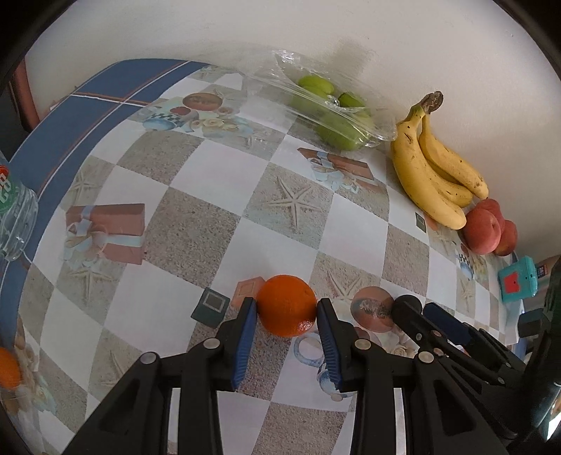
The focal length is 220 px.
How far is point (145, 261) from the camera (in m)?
0.134
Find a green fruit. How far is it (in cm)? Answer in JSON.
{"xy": [312, 79], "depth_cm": 23.0}
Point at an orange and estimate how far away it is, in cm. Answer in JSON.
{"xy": [287, 302], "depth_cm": 12.6}
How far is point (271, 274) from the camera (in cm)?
15.8
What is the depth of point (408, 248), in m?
0.204
